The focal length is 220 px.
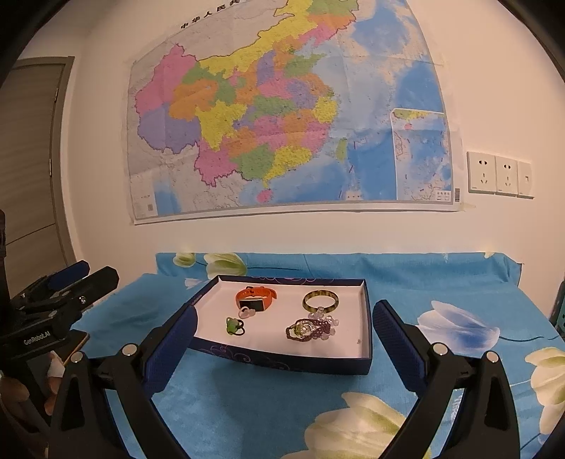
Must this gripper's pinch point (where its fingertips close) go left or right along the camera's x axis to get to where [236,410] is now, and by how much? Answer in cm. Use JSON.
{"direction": "left", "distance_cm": 5.2}

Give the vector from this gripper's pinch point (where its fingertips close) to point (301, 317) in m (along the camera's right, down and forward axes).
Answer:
(0.027, 0.079, 0.200)

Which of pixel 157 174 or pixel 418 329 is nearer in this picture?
pixel 418 329

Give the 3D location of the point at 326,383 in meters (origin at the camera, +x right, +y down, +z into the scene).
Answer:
(0.048, 0.157, 0.204)

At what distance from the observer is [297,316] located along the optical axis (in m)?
0.332

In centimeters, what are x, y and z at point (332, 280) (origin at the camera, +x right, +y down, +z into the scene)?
(8.7, 6.5, 37.6)

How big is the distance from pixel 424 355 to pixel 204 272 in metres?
0.544

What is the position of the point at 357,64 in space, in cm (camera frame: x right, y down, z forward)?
(14.9, -36.5, 30.8)

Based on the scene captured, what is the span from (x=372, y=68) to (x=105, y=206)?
3.289ft

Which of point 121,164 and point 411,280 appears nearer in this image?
point 411,280

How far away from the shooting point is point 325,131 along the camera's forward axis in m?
0.378

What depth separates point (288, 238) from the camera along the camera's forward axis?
0.474 meters

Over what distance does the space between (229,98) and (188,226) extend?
1.131 ft

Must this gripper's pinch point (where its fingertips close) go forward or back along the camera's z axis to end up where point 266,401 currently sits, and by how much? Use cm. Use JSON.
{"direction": "forward", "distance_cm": 5.9}

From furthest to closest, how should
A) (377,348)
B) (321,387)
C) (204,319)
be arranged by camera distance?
(204,319), (377,348), (321,387)

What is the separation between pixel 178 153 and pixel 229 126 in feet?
0.546

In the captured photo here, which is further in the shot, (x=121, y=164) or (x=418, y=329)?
(x=121, y=164)

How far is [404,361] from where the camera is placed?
69 mm

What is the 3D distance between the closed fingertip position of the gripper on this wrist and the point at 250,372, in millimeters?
164

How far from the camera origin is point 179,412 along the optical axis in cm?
16.7

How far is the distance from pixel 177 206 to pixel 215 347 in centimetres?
42.5

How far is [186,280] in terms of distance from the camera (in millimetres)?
487

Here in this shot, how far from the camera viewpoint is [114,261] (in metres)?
0.744

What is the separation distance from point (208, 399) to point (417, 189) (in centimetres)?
48.5

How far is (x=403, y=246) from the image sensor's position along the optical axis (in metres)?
0.406

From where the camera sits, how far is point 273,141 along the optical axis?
0.413 m

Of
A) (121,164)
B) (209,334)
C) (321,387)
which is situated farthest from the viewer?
(121,164)
